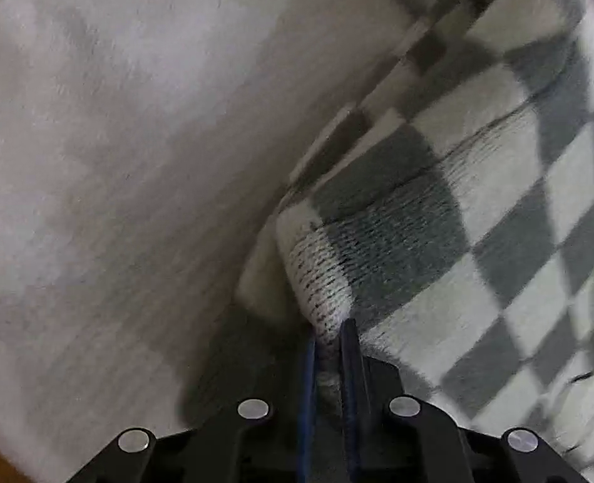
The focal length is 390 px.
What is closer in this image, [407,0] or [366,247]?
[366,247]

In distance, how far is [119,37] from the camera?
15.6 cm

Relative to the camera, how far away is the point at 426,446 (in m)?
0.062

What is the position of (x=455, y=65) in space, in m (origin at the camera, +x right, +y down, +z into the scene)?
(0.069, -0.079, 0.148)

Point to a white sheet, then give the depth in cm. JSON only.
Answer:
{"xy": [76, 85], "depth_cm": 15.0}

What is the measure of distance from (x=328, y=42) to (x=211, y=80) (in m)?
0.072

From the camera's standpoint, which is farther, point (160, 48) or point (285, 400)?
point (160, 48)

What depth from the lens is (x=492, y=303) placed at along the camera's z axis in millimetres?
163

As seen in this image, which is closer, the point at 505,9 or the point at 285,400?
the point at 285,400

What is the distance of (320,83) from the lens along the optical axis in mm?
195

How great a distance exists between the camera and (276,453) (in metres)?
0.068

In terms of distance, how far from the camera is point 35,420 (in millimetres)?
139

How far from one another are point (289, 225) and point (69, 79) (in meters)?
0.128

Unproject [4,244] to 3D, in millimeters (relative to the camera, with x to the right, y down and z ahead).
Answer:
(-133, 2, 137)

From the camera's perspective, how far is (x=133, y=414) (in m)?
0.158

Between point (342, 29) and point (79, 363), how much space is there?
0.223m

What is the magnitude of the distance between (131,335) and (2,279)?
68mm

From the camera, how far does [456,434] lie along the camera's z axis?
0.212ft

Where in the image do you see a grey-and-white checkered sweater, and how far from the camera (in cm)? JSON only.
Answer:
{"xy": [502, 185], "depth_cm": 15.5}
